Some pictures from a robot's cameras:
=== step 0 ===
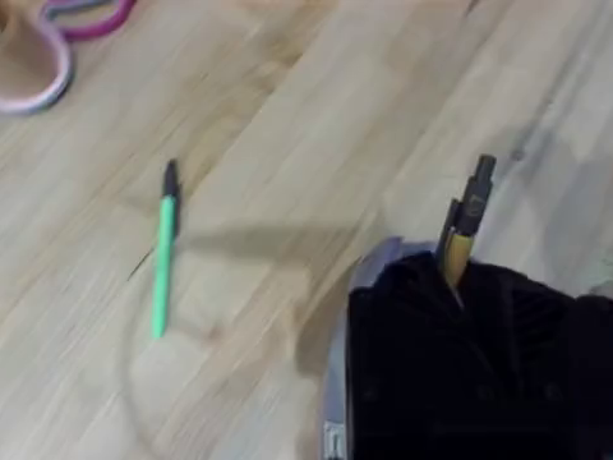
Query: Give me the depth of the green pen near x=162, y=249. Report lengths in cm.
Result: roughly 39.3 centimeters
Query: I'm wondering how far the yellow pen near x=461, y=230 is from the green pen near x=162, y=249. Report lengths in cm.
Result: roughly 27.6 centimeters
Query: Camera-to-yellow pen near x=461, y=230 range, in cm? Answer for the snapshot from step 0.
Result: roughly 18.4 centimeters
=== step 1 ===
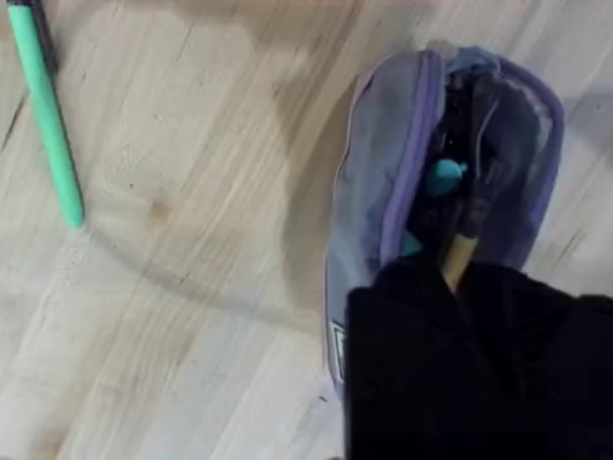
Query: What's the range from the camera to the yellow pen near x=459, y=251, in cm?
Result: roughly 18.4 centimeters
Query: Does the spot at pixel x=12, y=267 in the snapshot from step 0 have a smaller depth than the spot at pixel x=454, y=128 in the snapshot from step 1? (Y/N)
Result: N
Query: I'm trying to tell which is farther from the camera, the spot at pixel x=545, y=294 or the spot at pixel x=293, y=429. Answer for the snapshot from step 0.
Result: the spot at pixel x=293, y=429
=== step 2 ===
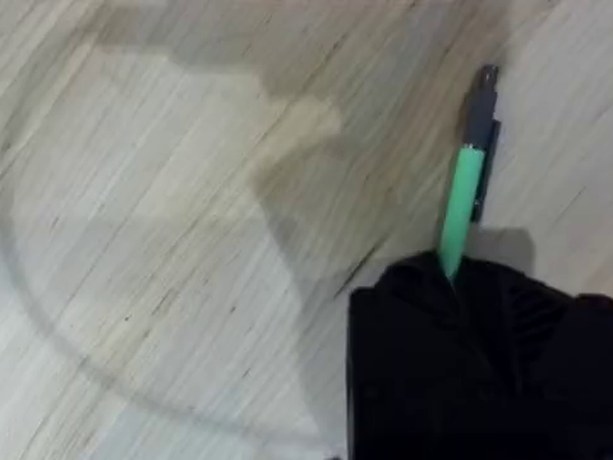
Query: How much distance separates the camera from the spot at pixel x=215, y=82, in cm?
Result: roughly 18.7 centimeters
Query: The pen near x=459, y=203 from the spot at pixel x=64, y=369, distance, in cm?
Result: roughly 18.8 centimeters
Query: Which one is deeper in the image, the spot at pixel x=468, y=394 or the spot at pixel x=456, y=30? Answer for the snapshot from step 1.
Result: the spot at pixel x=456, y=30
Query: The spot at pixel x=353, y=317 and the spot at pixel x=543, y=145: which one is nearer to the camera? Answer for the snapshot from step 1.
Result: the spot at pixel x=353, y=317
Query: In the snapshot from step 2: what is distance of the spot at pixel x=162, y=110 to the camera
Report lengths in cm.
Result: roughly 18.9 centimeters
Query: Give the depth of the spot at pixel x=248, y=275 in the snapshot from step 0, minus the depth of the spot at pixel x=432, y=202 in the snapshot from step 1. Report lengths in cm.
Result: 15.0 centimeters
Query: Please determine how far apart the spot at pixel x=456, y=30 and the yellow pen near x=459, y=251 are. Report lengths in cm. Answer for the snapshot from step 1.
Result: roughly 14.9 centimeters
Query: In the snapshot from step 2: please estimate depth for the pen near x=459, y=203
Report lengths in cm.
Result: roughly 20.2 centimeters
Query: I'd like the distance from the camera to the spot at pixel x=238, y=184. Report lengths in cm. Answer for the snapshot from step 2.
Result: roughly 19.5 centimeters
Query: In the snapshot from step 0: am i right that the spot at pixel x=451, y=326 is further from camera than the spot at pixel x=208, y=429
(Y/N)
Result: N
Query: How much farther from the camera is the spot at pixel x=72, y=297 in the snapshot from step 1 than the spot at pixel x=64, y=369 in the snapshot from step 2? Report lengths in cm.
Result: 7.8 centimeters
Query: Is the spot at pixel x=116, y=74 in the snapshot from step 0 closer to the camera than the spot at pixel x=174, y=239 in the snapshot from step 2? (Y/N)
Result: N
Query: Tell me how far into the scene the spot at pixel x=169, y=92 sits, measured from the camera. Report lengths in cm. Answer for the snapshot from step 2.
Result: roughly 18.7 centimeters
